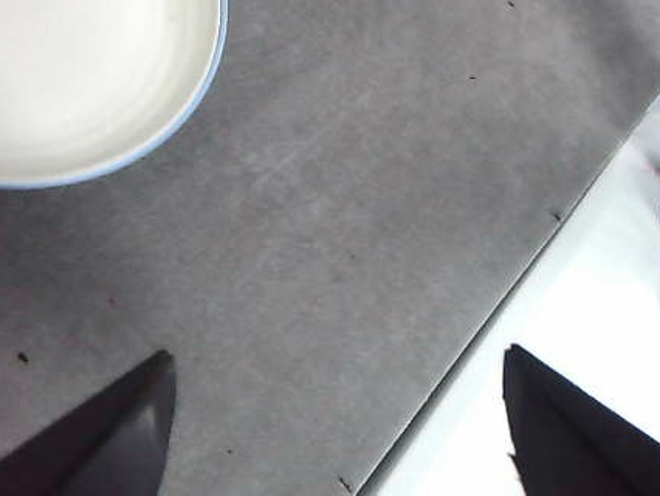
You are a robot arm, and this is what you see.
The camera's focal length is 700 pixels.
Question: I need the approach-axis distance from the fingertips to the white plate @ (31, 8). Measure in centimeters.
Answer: 20.5 cm more.

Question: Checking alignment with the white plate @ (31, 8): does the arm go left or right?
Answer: Left!

